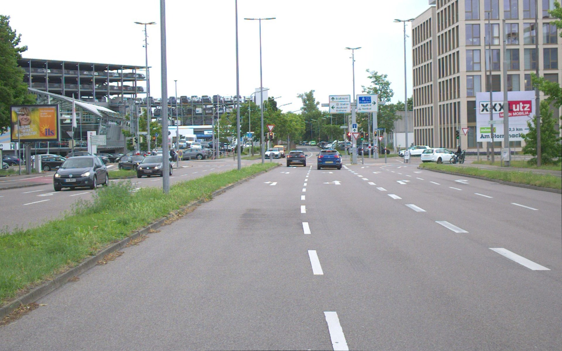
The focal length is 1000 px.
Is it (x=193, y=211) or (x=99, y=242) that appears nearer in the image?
(x=99, y=242)

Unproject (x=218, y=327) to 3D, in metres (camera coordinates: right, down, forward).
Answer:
(-0.51, 1.32, 8.53)

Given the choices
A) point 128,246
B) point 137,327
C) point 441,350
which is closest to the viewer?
point 441,350

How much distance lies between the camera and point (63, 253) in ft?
40.0

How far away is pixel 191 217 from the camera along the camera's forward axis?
859 inches

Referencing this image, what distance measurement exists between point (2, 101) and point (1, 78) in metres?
2.06

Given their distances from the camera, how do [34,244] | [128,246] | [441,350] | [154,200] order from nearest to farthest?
[441,350]
[34,244]
[128,246]
[154,200]

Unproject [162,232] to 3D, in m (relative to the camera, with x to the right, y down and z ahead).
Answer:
(-2.09, 1.08, 17.93)

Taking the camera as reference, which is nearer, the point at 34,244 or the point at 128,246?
the point at 34,244

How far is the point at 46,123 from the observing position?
252ft

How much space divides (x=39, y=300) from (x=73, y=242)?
3040 millimetres

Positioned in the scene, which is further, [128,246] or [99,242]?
[128,246]

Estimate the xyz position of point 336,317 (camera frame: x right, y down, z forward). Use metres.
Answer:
(0.52, 1.31, 9.08)

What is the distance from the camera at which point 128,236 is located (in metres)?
15.8

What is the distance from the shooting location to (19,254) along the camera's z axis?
12.4 m

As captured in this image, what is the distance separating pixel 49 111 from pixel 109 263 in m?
65.7

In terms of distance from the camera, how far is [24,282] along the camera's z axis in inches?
390

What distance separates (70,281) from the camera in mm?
11154

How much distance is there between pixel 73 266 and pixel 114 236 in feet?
11.6

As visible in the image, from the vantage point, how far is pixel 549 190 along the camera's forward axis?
1314 inches

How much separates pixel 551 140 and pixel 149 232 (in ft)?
158

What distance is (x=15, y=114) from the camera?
7775cm

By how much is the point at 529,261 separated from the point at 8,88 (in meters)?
68.9
